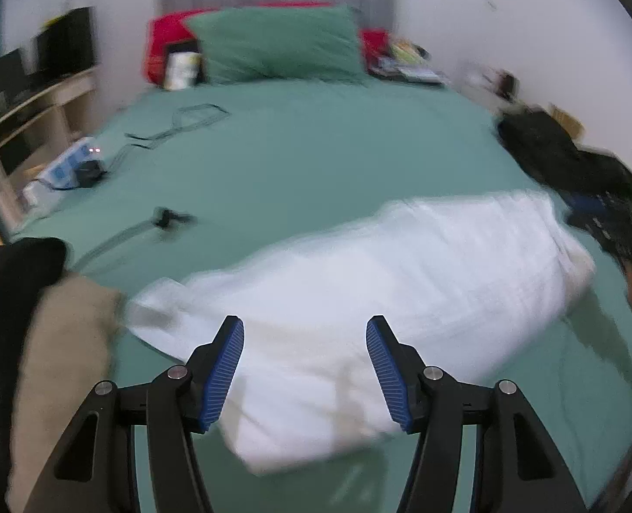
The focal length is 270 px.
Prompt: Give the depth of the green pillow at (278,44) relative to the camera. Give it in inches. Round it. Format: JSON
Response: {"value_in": 29}

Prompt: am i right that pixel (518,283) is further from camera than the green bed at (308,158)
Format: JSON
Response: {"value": false}

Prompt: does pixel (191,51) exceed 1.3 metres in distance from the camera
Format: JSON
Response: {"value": false}

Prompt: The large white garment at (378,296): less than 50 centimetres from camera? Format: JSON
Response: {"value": true}

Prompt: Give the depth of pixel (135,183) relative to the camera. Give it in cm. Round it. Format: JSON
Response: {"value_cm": 34}

